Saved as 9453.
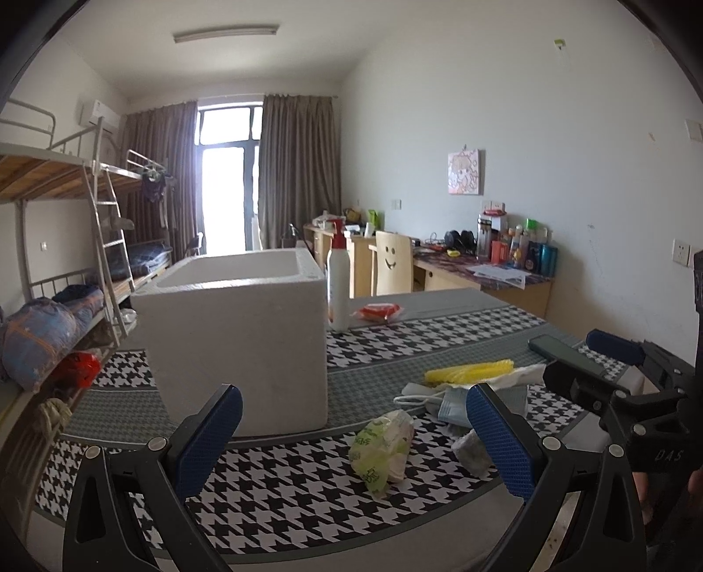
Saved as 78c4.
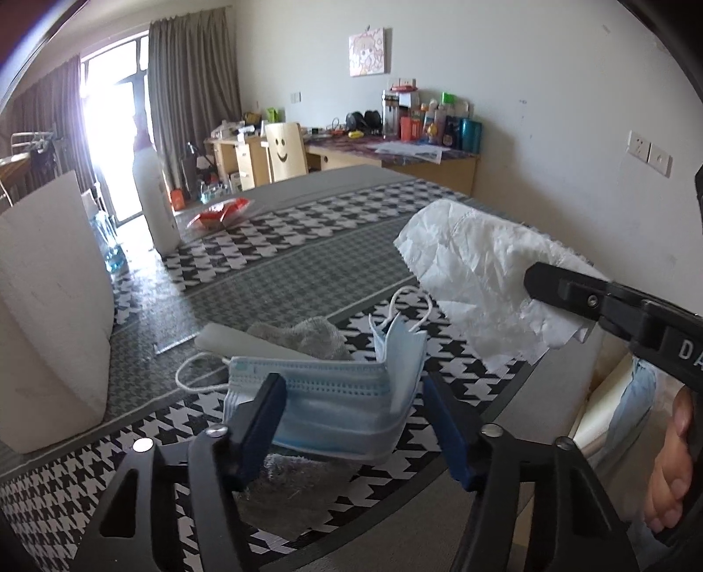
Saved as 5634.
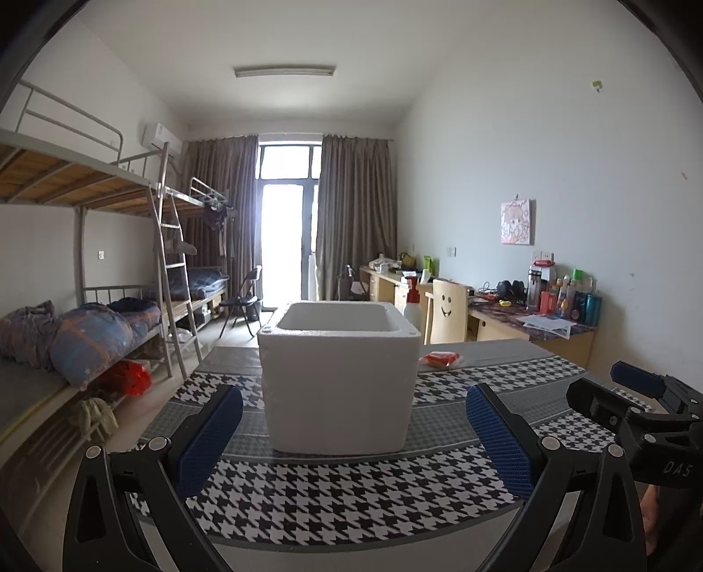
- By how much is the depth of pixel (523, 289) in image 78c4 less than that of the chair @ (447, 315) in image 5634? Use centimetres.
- 128.1 centimeters
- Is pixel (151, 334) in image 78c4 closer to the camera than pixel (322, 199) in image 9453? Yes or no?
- yes
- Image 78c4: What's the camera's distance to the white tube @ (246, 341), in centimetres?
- 16.7 centimeters
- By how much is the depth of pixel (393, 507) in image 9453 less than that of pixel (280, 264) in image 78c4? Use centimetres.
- 8.6 centimeters
